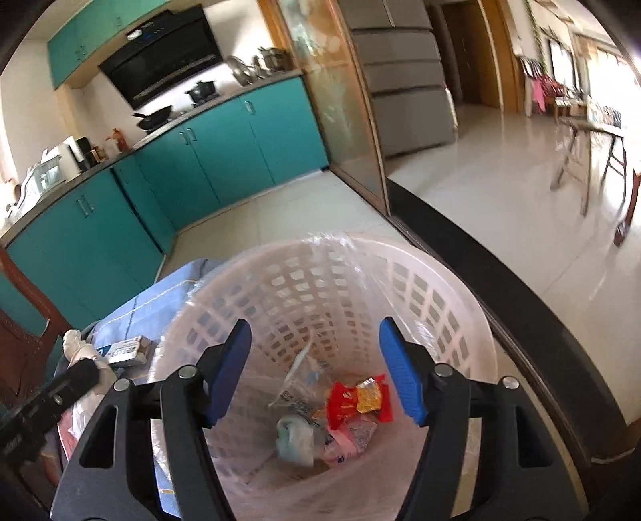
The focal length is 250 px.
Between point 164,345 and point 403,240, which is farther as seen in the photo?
point 403,240

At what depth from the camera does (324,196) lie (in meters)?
1.47

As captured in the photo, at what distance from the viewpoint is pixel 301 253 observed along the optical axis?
0.27 metres

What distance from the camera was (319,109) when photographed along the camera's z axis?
1.39 m

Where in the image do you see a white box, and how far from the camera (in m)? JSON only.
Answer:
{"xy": [124, 349], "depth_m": 0.251}

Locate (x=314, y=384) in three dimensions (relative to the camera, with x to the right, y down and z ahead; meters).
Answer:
(-0.004, 0.161, 0.291)

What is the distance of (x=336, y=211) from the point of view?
130.9cm

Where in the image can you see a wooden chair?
(24, 332)

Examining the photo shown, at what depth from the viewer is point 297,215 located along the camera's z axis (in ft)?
4.57

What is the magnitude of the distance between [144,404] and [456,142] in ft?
7.66

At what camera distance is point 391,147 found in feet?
5.26

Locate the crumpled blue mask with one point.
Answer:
(295, 441)

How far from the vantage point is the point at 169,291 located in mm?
358

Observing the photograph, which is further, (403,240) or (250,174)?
(250,174)

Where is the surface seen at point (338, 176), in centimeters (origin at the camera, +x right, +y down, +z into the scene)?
(14.8, -57.2, 163.0)

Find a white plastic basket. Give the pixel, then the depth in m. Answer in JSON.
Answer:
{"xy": [441, 287], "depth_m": 0.182}

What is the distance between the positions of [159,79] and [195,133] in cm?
79.0

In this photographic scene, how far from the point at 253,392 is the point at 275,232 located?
3.663 feet

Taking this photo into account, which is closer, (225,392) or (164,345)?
(225,392)

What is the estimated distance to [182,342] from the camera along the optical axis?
0.672 ft

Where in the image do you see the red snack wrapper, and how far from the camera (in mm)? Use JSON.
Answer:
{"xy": [356, 400], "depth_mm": 271}

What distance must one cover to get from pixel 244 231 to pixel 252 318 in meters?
1.23
